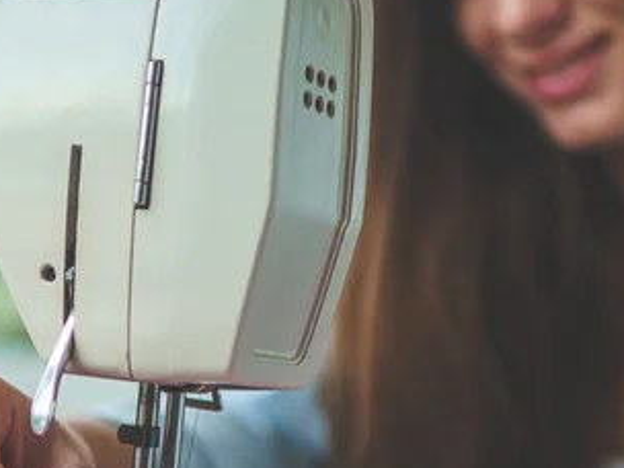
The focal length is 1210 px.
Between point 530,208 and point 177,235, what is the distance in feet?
2.87

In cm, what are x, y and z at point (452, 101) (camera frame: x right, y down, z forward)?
(16, -15, 142)

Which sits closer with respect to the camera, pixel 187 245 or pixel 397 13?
pixel 187 245

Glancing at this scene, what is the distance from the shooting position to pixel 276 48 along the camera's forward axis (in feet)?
1.93

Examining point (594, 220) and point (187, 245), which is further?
point (594, 220)

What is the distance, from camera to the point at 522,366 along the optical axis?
1377 mm

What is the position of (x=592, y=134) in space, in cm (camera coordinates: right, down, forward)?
(31, -11, 135)

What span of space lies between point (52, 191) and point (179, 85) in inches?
3.5

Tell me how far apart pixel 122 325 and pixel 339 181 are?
0.13m

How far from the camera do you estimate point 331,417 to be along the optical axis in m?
1.41

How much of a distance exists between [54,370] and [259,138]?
15cm

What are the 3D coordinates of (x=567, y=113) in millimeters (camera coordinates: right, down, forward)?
(283, -133, 1348)

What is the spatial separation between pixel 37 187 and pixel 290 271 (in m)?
0.14

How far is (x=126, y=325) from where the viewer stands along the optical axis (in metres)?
0.60

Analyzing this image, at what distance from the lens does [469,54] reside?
1.40 meters

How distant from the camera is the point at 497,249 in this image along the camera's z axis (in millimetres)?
1412

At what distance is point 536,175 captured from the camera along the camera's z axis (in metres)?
1.40

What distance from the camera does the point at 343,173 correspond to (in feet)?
2.09

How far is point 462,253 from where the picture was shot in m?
1.41

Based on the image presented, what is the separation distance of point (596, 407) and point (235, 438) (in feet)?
1.31

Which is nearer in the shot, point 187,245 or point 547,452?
point 187,245
